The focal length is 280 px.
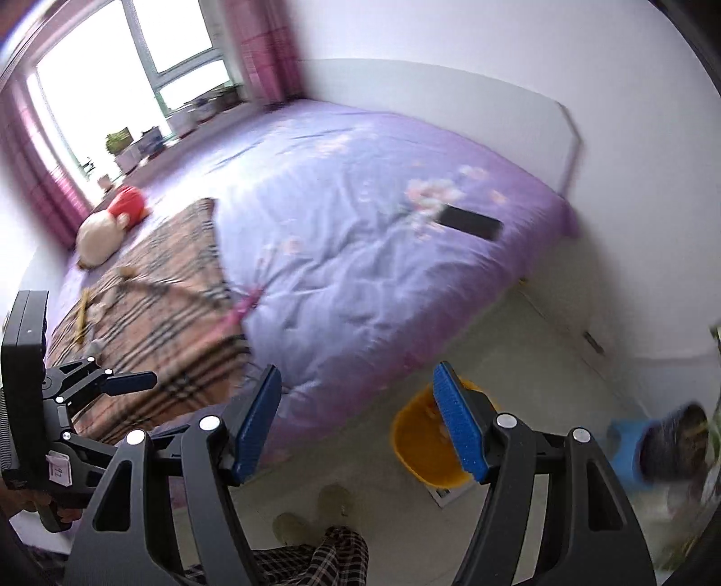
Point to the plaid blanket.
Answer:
(162, 311)

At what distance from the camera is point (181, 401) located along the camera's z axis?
25.2cm

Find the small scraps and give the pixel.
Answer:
(97, 311)

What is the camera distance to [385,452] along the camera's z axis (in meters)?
0.81

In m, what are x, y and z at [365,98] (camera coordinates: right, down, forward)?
(0.029, -1.028, 1.172)

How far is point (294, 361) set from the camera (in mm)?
523

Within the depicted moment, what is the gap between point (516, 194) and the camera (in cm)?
65.2

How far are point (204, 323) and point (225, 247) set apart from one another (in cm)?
61.0

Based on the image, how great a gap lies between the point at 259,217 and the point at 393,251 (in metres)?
0.48

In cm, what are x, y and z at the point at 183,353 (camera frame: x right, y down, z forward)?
(-19.0, 6.1, 25.1)

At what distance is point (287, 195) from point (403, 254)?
1.646 ft

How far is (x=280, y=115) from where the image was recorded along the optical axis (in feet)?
4.93

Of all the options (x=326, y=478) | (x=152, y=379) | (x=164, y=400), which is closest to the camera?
(x=152, y=379)

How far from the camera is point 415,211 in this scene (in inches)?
27.85

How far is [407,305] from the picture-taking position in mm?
537

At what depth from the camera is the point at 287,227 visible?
0.77m

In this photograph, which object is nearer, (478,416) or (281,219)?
(478,416)

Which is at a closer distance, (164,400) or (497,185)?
(164,400)

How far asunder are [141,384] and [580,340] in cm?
125.4
